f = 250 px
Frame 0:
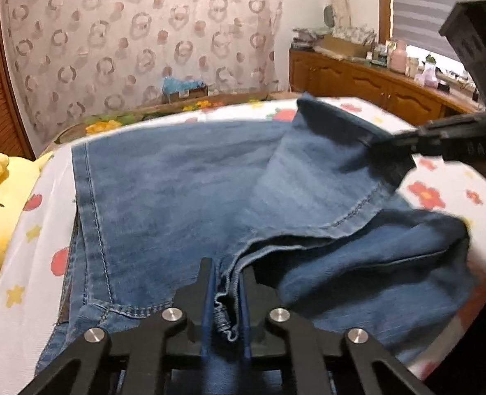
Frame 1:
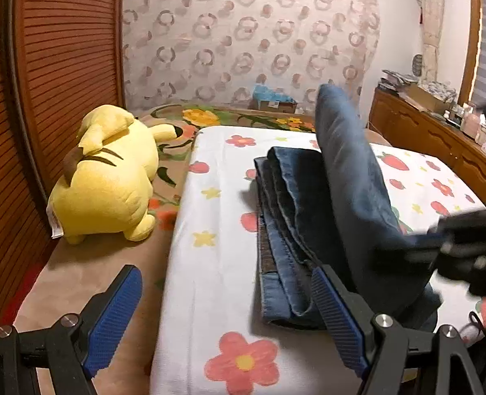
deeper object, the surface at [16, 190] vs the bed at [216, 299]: surface at [16, 190]
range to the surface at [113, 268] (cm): 45.1
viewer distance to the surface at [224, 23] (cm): 164.2
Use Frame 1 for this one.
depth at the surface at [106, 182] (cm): 42.6
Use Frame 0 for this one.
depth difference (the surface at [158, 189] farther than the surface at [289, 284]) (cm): 5.3
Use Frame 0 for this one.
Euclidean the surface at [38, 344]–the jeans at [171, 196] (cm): 15.3
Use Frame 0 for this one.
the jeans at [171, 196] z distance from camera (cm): 18.6
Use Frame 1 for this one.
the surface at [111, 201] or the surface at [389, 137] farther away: surface at [389, 137]
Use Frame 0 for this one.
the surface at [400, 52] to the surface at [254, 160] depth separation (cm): 103.1
